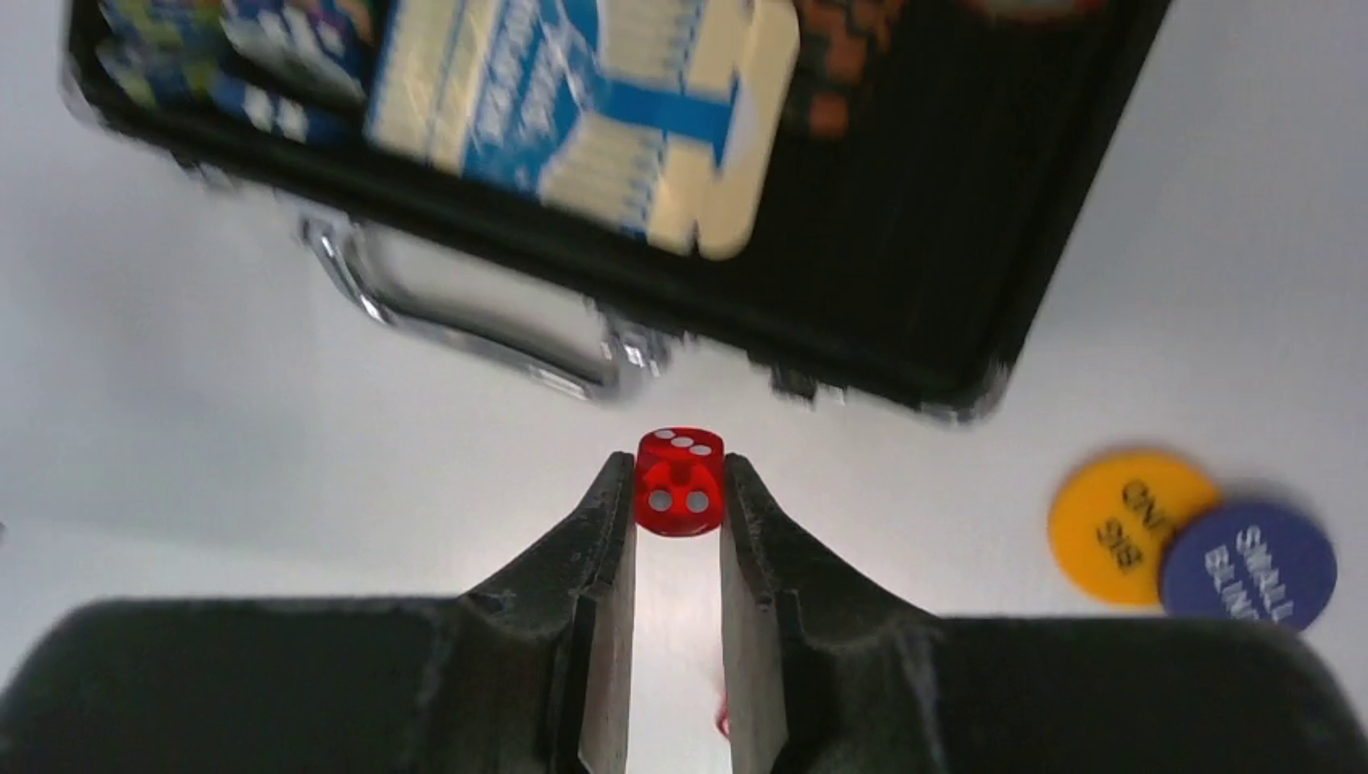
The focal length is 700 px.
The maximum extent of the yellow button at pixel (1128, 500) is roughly 4.7 centimetres.
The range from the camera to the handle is 22.8 centimetres.
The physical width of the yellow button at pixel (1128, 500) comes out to 3.3 centimetres.
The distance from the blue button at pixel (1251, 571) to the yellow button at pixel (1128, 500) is 3.7 centimetres.
